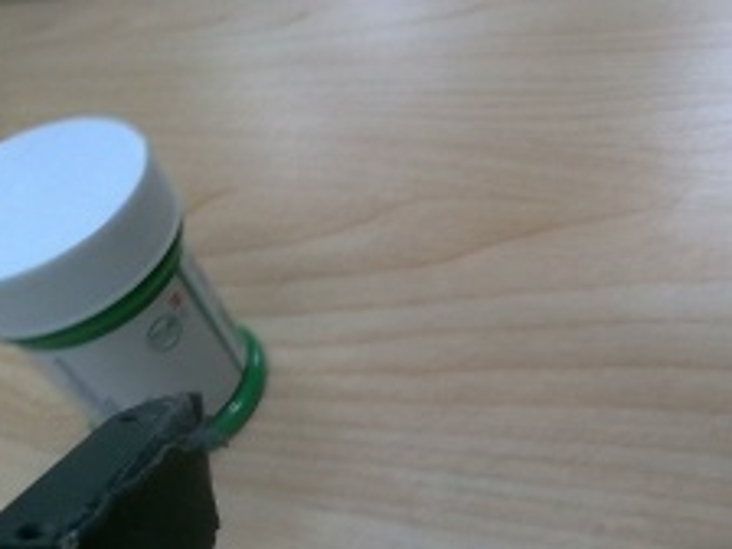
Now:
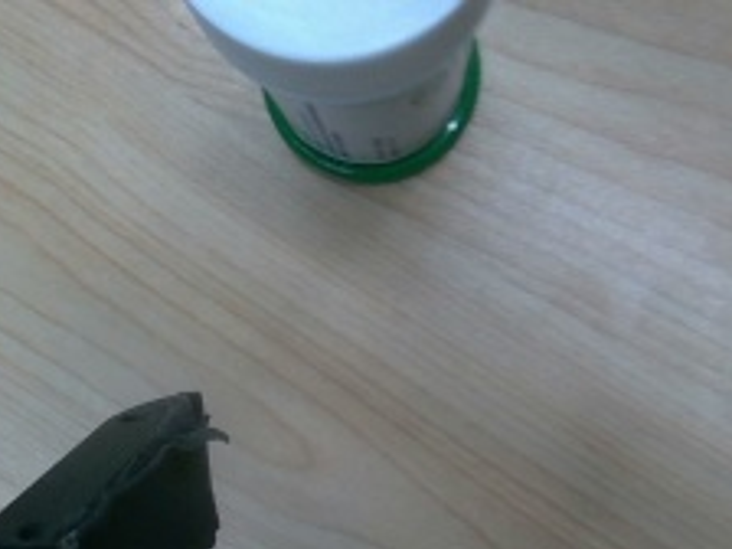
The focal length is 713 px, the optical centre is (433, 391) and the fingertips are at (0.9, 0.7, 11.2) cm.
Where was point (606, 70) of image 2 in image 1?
[366, 331]
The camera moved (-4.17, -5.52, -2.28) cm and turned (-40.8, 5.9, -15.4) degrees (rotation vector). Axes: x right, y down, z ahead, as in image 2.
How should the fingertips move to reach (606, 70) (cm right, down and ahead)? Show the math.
In image 1: (366, 331)
Lens distortion: small
With the camera's turn undone = (366, 331) rotated by (40.8, -5.9, 15.4) degrees = (361, -379)
Disparity in y = -379 − 70 = -449 px
Pixels from centre = -379 − 391 = -770 px
Depth = (focal length × move down − pixels from centre × move ahead) ÷ disparity = (713 × (-5.52) − (-770) × (-2.28)) ÷ (-449) = (-3935.76 − 1755.6) ÷ (-449) = -5691.36 ÷ (-449) = 12.7 cm
Right of the camera = (x − centre x) × depth ÷ focal length = (606 − 433) × 12.7 ÷ 713 = 3.1 cm
Down from the camera = (y − centre y) × depth ÷ focal length = (70 − 391) × 12.7 ÷ 713 = -5.7 cm
Offset = (right, down, depth) − fingertips = (3.1, -5.7, 12.7) − (0.9, 0.7, 11.2) = (2.2, -6.4, 1.5) cm
If I closed now, would that point be between the fingertips? no
